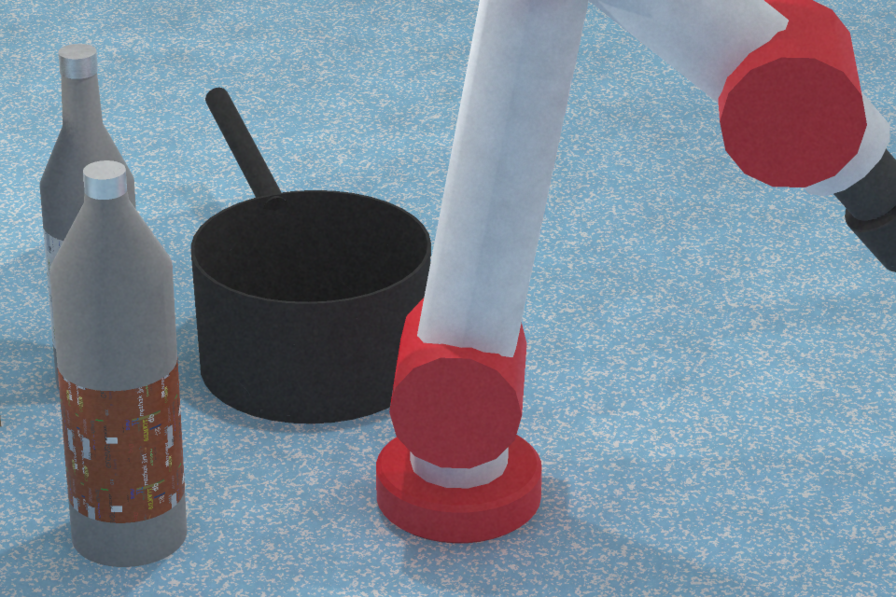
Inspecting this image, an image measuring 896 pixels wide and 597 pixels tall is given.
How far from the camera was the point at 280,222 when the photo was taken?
2.195 meters

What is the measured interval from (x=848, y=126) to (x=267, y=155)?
925 mm

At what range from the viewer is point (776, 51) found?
1.690 meters

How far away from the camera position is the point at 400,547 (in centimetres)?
192.2

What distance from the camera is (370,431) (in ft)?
6.775

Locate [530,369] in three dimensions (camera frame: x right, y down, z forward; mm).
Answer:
(70, 61, 2151)

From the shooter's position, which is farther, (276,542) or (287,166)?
(287,166)

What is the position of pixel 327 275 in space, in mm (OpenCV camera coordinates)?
(-106, -20, 2224)

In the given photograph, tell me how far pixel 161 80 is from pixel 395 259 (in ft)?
1.890

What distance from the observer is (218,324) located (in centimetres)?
206.3

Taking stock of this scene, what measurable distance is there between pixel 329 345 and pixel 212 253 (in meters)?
0.174

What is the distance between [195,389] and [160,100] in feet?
1.902

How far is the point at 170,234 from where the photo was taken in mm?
2362

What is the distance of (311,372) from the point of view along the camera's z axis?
2.049 m

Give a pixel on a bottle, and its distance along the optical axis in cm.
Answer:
[119, 380], 181.8 cm

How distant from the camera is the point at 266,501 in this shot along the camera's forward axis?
1975 mm

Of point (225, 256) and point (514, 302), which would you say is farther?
point (225, 256)

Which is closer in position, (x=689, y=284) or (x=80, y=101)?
(x=80, y=101)
